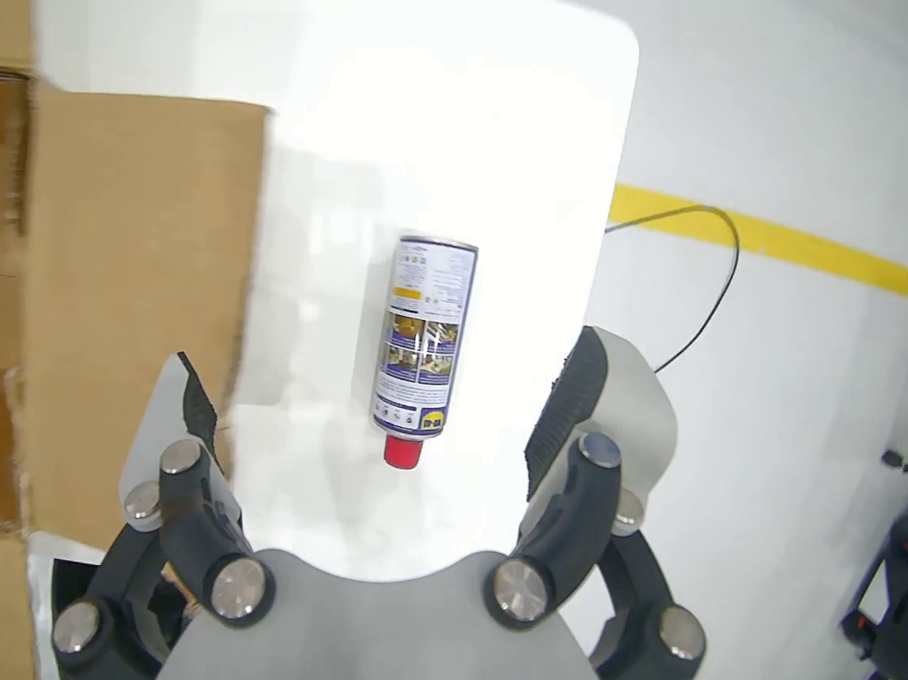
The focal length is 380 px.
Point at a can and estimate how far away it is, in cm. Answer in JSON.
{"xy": [432, 271], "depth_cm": 29.0}
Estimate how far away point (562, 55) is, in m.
0.332
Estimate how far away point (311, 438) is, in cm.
37.0
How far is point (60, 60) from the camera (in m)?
0.295
